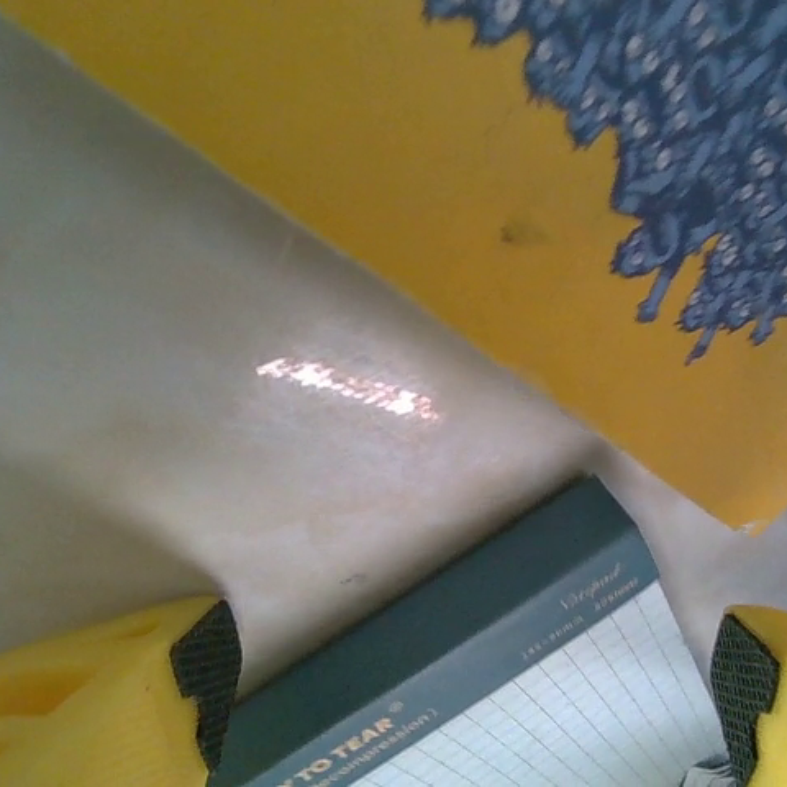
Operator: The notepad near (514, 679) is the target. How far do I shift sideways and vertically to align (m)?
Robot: Right 0.007 metres, down 0.021 metres.
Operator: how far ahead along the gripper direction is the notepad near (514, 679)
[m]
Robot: 0.010 metres.
